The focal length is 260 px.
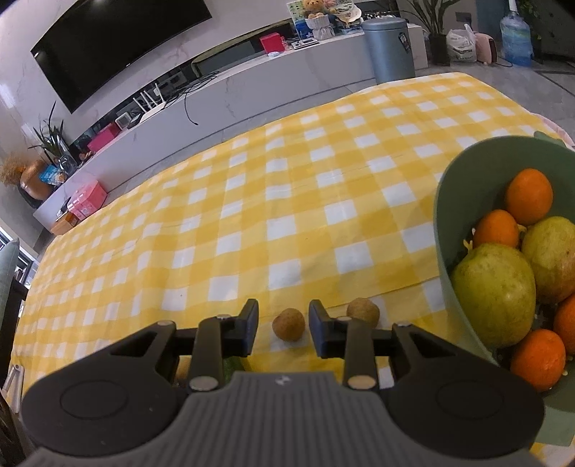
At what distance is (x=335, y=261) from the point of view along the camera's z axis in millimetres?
224

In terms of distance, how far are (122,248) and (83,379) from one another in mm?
375

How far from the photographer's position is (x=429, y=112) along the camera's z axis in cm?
30.9

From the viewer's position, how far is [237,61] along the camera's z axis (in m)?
1.451

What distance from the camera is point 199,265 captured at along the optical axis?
0.279m

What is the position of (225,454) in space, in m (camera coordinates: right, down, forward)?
(-0.010, 0.039, 0.037)

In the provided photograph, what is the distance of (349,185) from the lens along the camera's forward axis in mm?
274

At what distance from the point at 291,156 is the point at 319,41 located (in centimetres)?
135.2

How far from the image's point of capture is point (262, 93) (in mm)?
1379

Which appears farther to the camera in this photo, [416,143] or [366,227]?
[416,143]

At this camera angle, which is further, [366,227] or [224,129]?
[224,129]

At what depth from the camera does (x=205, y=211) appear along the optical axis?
338mm

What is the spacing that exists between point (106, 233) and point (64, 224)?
1847 millimetres

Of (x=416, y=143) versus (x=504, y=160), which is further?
(x=416, y=143)

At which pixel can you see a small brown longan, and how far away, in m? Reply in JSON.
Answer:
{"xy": [288, 324], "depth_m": 0.184}

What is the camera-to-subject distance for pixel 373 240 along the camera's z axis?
22.3cm

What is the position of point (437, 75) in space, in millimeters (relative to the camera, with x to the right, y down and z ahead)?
(297, -320, 381)

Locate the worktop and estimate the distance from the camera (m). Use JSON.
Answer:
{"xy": [252, 201], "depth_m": 0.312}

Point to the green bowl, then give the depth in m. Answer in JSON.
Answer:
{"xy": [444, 216], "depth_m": 0.136}

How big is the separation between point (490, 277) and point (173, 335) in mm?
153
